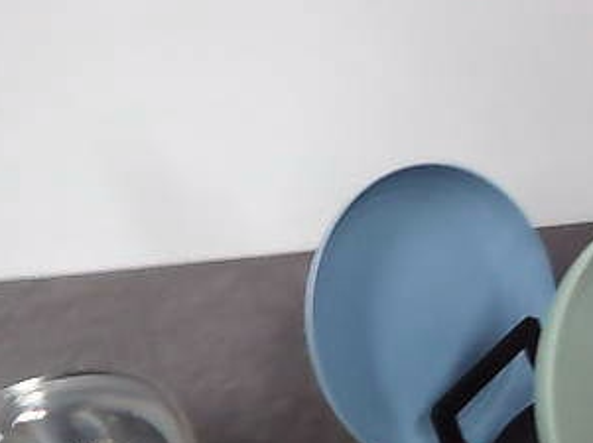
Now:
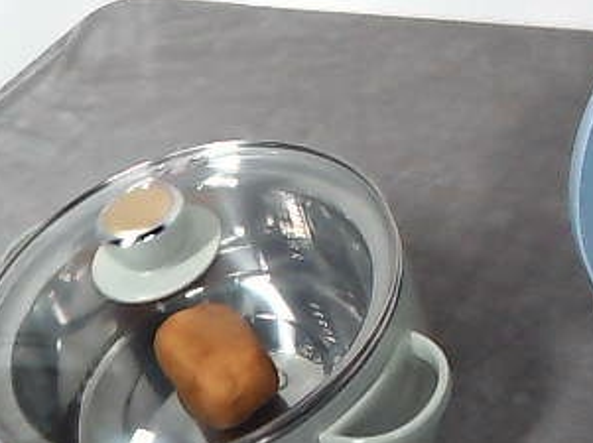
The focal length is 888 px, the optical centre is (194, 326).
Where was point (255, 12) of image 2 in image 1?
[48, 280]
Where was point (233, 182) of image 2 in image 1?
[42, 413]
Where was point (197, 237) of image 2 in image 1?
out of view
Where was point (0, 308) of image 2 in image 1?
out of view
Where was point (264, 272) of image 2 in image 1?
out of view
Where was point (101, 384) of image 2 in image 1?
out of view
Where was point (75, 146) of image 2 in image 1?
out of view
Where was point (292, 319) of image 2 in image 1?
out of view
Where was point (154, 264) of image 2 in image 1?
out of view
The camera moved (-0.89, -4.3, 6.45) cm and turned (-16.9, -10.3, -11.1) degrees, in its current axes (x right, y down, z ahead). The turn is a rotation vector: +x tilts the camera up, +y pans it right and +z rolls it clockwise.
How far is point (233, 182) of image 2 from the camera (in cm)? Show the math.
In image 1: (42, 413)
Lens distortion: small
Corrected for the turn = (42, 413) rotated by (16.9, 10.3, 11.1) degrees = (214, 134)
Shift in y = 134 - 182 = -48 px
Pixels from centre = 134 - 326 = -192 px
Depth = (focal length × move down - pixels from centre × move ahead) / shift = (888 × (-4.3) - (-192) × 6.45) / (-48) = (-3818.4 - (-1238.4)) / (-48) = -2580 / (-48) = 53.8 cm
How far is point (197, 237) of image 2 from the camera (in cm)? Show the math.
In image 1: out of view, so can't triangulate
Depth by eye ≈ 44.6 cm
